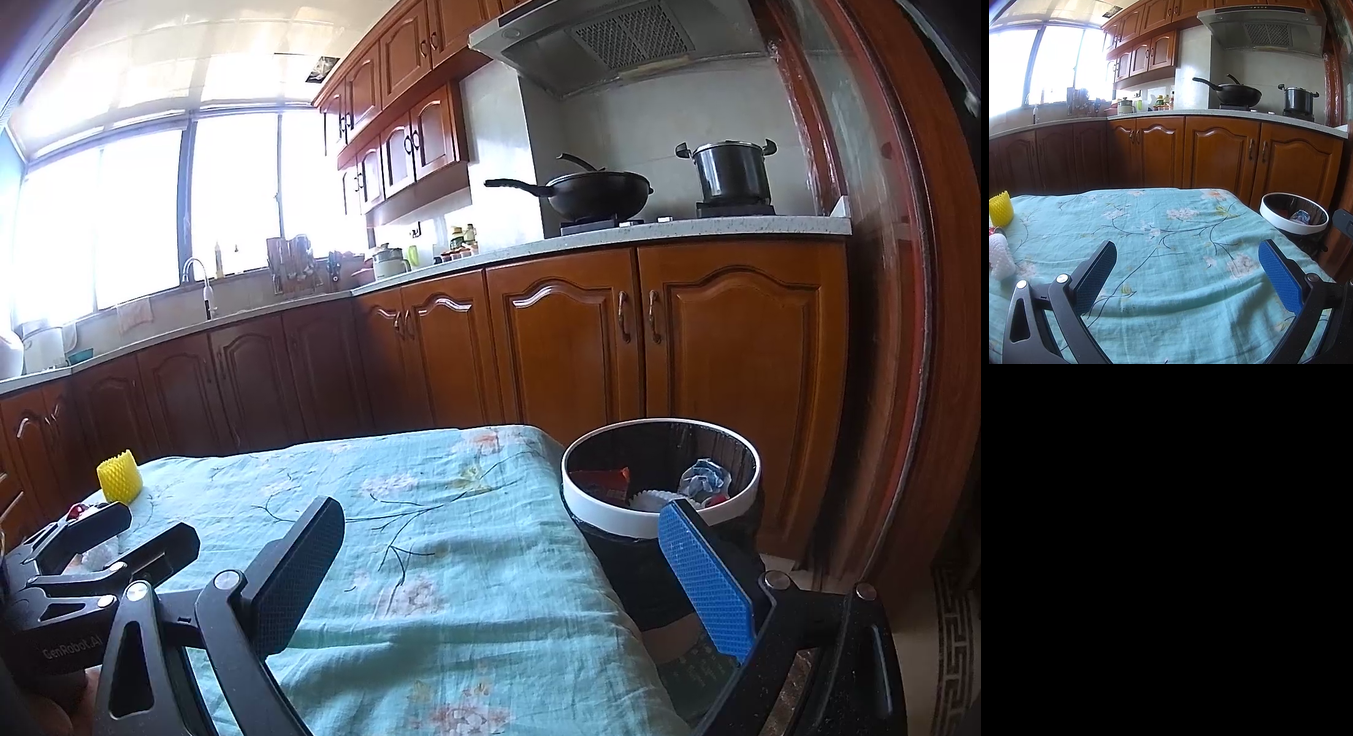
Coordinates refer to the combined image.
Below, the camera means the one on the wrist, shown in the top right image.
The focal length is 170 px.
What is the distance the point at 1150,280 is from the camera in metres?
0.211

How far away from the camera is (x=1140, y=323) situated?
14.5 centimetres

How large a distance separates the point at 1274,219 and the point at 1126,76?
1952 millimetres

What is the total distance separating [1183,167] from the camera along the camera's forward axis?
1.125 m

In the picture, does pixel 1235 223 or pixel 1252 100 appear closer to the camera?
pixel 1235 223

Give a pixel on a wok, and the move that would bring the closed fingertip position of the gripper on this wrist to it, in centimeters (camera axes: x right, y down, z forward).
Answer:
(1237, 94), offset (39.2, -60.6, 81.7)

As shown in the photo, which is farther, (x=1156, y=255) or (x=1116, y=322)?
(x=1156, y=255)

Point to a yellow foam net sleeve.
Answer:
[1000, 210]

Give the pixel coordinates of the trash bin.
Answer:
[1294,217]

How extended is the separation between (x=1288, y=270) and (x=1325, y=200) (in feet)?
2.995

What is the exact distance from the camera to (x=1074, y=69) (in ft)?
5.194

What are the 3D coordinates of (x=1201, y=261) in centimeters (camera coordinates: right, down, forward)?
(4.7, 12.4, 24.8)

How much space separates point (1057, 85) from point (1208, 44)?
1638 millimetres

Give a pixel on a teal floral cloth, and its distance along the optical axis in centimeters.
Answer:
(1157,238), 31.1 centimeters

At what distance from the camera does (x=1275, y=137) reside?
0.732 meters

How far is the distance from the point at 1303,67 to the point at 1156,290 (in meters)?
1.620

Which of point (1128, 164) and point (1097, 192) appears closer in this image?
point (1097, 192)

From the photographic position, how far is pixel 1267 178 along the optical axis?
806mm

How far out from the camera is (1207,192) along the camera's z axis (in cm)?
52.4

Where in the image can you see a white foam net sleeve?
[999, 256]

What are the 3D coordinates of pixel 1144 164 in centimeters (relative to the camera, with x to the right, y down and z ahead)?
(-20.3, -13.6, 133.7)

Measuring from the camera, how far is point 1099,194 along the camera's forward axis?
499 mm
